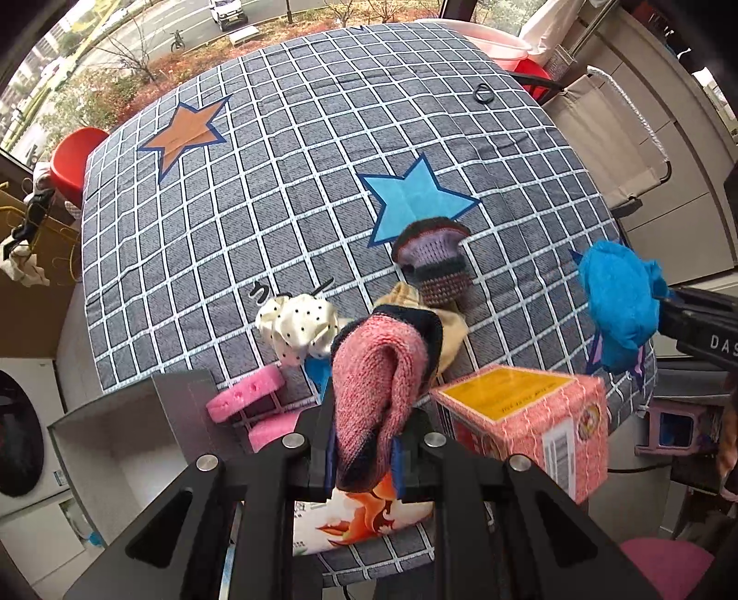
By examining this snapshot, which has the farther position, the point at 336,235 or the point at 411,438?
the point at 336,235

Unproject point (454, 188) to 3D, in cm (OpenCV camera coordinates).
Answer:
(8.9, -12.3, 24.7)

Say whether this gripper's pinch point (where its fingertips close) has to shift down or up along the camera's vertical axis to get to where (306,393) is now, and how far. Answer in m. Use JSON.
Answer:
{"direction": "down", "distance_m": 0.033}

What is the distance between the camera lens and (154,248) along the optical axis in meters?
0.235

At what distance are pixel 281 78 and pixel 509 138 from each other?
0.288 metres

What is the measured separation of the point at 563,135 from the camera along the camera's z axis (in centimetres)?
25.3

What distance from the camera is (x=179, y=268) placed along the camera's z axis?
0.235 meters

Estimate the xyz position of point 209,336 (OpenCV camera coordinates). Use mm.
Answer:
(-140, 20, 232)

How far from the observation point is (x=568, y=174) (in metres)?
0.251

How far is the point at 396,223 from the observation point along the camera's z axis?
243 mm

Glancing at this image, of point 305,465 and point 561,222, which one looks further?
point 561,222

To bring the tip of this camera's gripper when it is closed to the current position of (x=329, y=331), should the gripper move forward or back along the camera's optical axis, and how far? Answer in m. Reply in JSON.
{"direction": "forward", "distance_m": 0.051}

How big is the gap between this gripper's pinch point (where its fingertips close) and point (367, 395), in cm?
5.4

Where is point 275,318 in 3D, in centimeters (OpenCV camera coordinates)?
(-5.8, 0.3, 18.4)

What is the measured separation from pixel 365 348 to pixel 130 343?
28.9cm

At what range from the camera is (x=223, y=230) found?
0.238m

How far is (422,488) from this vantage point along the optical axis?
0.204ft

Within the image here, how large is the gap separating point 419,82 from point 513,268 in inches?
9.86

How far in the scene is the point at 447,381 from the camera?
9.19 inches

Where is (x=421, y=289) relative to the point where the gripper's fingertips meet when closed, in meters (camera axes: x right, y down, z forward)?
(0.046, -0.054, 0.084)

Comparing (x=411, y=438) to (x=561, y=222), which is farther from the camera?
(x=561, y=222)

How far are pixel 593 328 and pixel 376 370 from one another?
11.96 inches

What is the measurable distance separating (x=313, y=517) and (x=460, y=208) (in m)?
0.287

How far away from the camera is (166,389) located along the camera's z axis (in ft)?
0.523

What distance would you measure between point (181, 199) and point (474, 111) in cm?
34.7
